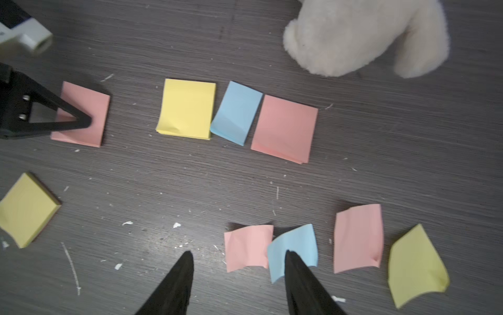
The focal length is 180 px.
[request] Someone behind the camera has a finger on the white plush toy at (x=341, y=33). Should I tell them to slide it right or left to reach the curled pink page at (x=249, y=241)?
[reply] left
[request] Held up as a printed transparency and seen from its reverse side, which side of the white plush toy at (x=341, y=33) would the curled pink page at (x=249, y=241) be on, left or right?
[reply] right
